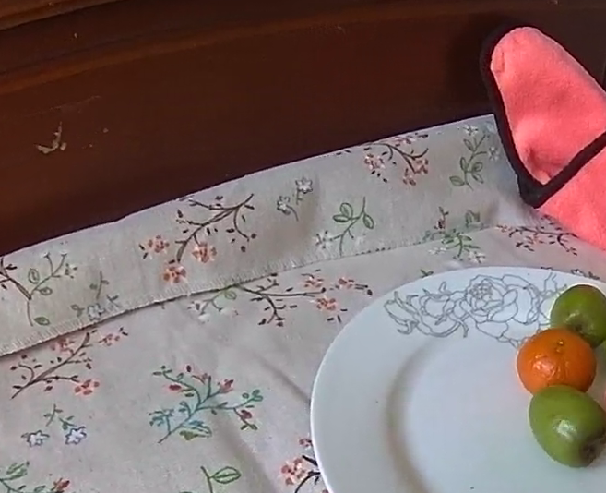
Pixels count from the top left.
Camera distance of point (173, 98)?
Depth: 34.4 centimetres.
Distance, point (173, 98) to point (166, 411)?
They're about 15.8 centimetres apart.
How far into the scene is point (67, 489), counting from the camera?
Roughly 24.8 centimetres from the viewpoint.
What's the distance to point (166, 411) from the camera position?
It's about 28.2 centimetres away.
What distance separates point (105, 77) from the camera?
Estimated at 32.3 centimetres.
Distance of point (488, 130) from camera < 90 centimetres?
Yes
